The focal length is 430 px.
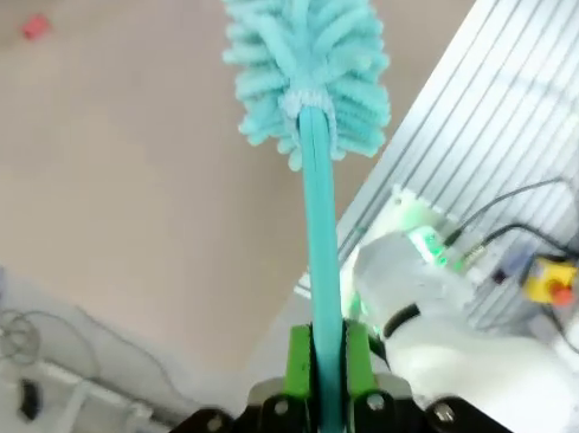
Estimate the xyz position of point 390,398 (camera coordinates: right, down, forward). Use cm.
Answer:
(2.5, 4.6, 10.1)

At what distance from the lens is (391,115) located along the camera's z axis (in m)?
0.449

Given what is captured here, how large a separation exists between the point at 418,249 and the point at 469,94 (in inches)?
9.52

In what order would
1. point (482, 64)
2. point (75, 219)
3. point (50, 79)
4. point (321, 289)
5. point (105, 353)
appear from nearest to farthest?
1. point (321, 289)
2. point (50, 79)
3. point (75, 219)
4. point (482, 64)
5. point (105, 353)

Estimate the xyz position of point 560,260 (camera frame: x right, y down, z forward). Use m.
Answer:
(0.490, 0.078, 0.669)

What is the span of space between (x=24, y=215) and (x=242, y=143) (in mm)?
304

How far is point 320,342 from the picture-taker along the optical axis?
5.07 inches

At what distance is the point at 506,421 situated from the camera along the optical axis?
0.311m

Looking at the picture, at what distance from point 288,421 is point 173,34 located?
412mm

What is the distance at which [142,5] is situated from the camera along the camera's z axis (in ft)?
1.296

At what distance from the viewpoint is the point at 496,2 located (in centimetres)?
52.1

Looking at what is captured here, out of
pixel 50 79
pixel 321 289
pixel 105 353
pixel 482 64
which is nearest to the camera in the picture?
pixel 321 289

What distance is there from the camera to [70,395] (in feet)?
5.893

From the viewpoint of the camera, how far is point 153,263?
1.695 feet

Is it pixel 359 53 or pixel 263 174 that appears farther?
pixel 263 174

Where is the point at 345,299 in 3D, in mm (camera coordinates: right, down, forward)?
(92, 138, 701)

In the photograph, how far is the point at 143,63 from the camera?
42.0 cm

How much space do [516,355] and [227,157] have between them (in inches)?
14.01

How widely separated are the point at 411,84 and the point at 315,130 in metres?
0.337

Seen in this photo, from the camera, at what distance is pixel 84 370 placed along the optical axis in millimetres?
1709

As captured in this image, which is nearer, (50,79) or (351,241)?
(50,79)

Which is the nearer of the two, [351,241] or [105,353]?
[351,241]

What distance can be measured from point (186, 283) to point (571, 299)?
64.1 cm
